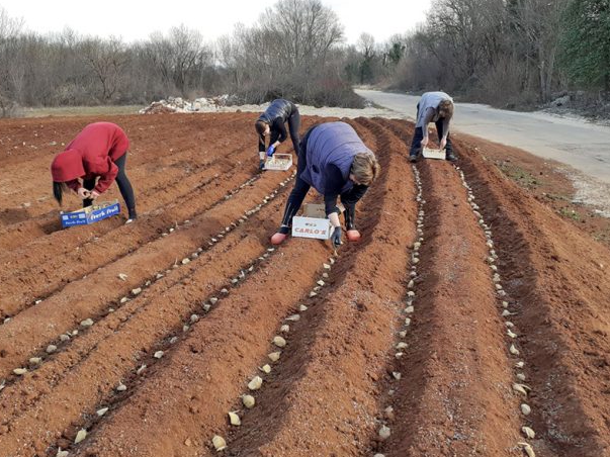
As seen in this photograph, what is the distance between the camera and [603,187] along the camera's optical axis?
9.00 m

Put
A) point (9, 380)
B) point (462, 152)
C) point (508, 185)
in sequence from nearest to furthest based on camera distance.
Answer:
point (9, 380) → point (508, 185) → point (462, 152)

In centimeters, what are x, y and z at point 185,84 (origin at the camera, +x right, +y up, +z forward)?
(-1014, 1223, 4341)

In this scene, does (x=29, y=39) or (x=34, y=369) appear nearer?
(x=34, y=369)

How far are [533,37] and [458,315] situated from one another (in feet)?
106

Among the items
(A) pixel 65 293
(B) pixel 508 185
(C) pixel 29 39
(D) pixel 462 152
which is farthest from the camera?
(C) pixel 29 39

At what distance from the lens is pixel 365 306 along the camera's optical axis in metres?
4.32

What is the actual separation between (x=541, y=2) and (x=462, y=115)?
1204 centimetres

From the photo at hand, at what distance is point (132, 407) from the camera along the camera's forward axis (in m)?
3.06

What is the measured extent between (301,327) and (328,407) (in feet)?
3.61

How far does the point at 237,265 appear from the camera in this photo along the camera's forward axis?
17.4ft

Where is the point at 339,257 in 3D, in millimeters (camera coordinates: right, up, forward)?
(374, -316, 5605)

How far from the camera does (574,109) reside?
23.8 meters

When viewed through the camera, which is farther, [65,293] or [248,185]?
[248,185]

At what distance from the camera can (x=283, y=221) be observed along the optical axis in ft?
19.7

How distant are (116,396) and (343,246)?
10.5 feet

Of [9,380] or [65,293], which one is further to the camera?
[65,293]

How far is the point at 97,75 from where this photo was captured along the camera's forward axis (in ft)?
129

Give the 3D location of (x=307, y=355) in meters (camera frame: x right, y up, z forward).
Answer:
(0.01, -0.89, 3.59)

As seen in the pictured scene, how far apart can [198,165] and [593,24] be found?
20435 mm

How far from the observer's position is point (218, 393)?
3301mm

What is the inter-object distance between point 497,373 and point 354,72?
76.8 m

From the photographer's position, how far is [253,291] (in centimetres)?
456
